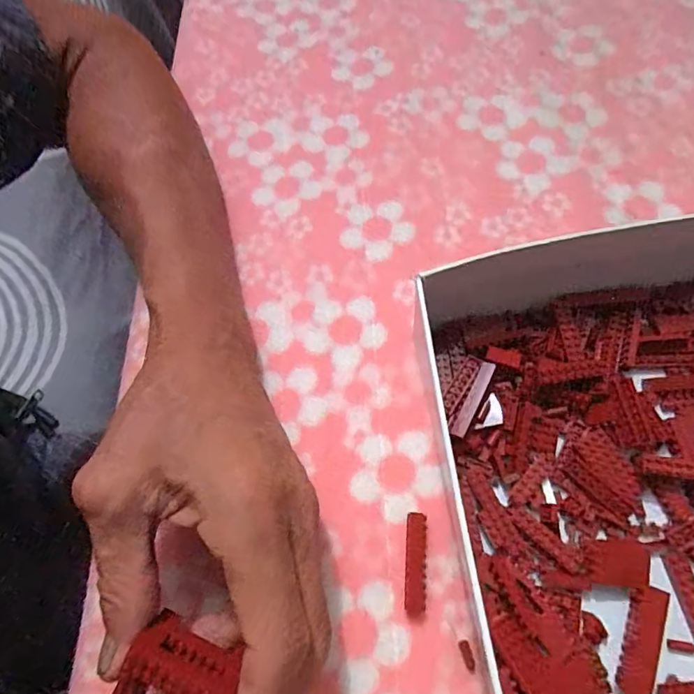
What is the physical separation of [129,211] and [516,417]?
0.217 metres

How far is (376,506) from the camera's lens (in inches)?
9.10

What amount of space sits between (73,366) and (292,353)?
1.551 ft

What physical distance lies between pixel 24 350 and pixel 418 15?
57.1 centimetres

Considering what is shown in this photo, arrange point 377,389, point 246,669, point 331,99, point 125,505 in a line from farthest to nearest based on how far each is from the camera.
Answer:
point 331,99, point 377,389, point 125,505, point 246,669

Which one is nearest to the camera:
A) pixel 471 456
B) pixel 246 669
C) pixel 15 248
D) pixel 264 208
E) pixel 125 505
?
pixel 246 669

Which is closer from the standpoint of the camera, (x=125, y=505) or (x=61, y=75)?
(x=125, y=505)

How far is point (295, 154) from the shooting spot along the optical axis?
12.76 inches

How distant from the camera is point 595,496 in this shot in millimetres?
219

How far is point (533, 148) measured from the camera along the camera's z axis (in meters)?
0.320

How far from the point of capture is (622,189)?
0.304 m

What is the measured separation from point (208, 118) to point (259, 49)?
7.5 cm

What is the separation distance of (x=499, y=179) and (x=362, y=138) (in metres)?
0.095

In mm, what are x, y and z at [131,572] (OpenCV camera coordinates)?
(-76, 80, 172)

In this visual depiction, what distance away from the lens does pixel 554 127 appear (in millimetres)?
328

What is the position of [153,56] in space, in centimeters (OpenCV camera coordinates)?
(-12.0, -18.0, 30.2)

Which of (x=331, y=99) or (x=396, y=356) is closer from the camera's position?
(x=396, y=356)

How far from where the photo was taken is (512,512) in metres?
0.217

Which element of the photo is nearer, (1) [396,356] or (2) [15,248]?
(1) [396,356]

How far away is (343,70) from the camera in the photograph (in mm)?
354

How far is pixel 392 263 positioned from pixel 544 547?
6.57 inches

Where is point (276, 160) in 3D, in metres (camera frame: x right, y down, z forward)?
(-0.047, -0.124, 0.324)

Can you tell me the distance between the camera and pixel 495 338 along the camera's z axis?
0.247 metres
